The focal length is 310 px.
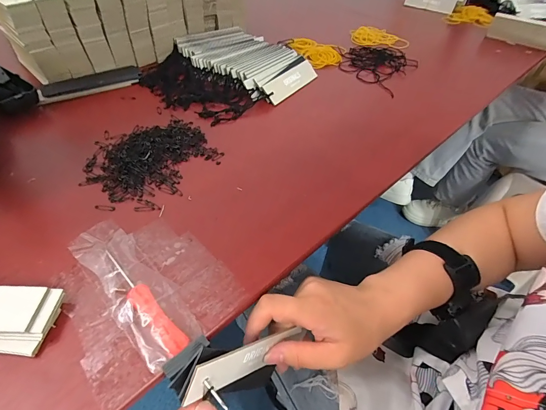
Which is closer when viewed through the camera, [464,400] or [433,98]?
[464,400]

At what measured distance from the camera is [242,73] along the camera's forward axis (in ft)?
1.491

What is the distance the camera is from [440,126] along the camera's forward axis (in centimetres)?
45.4

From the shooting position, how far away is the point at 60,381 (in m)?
0.196

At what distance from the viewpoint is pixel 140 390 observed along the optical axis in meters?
0.194

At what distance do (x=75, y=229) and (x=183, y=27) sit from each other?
40.8 centimetres

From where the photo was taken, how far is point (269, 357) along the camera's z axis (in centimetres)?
24.3

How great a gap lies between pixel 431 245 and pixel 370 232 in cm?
29.6

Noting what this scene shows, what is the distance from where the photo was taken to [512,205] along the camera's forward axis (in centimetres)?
34.1

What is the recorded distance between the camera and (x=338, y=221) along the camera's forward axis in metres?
0.303

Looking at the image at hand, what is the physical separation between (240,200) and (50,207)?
181mm

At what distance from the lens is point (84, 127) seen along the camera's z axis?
0.393 meters

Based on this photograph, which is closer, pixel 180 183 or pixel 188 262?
pixel 188 262

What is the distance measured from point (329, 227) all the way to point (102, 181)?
0.239 metres

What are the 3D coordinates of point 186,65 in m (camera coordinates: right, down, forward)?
(-0.139, -0.224, 0.492)

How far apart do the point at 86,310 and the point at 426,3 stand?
107.4cm

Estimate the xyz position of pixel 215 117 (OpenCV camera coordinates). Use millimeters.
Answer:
(-78, -118, 412)

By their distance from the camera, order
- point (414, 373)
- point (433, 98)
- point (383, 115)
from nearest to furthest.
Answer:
point (414, 373) → point (383, 115) → point (433, 98)

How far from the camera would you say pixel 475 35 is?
0.763m

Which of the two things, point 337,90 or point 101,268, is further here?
point 337,90

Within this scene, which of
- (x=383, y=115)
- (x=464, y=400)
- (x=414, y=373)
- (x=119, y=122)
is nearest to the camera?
(x=464, y=400)

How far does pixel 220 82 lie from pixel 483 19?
2.555 ft

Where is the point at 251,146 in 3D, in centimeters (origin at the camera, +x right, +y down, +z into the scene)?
(-2.7, -7.2, 37.8)
